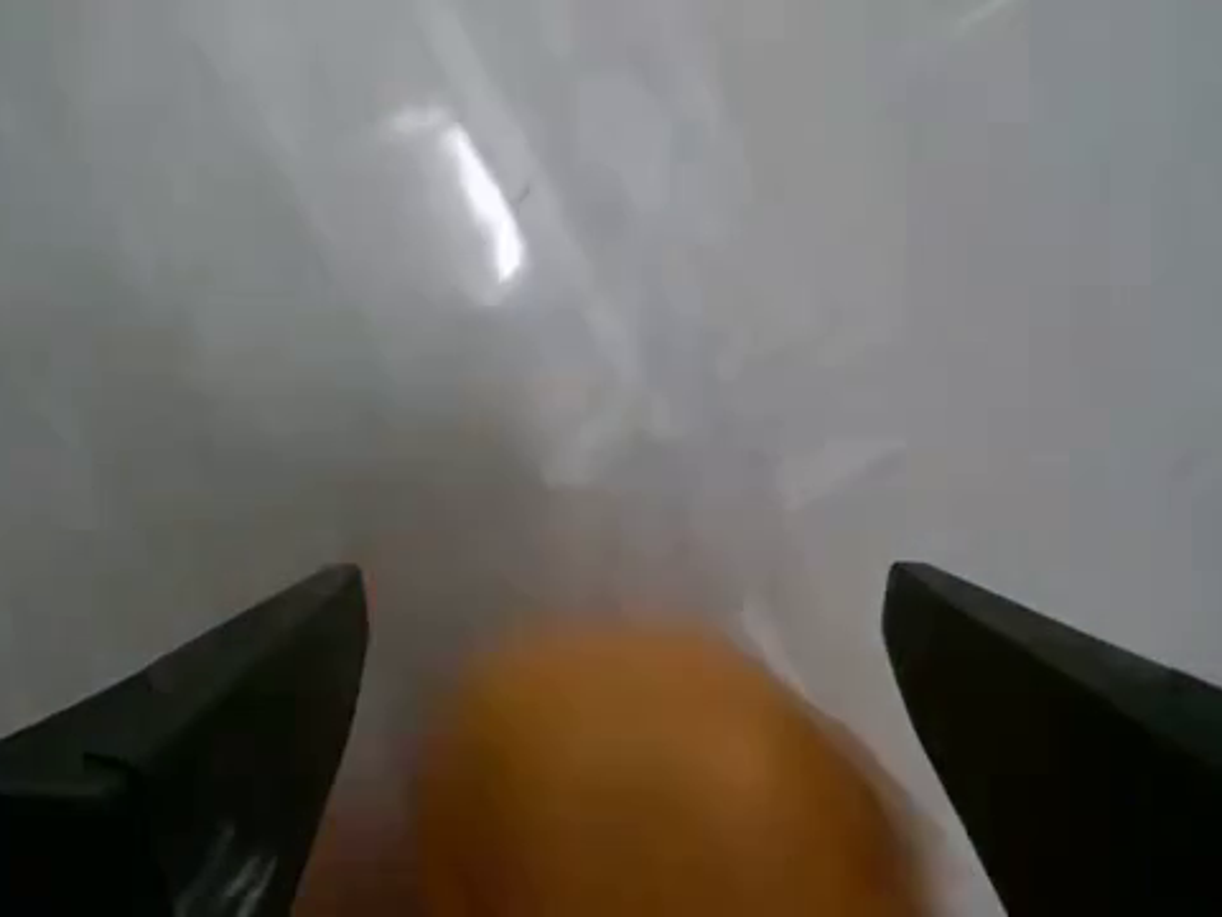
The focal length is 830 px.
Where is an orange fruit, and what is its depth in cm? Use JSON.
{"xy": [655, 762], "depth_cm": 14.5}
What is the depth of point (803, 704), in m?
0.159
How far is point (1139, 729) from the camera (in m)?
0.065
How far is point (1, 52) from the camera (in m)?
0.130
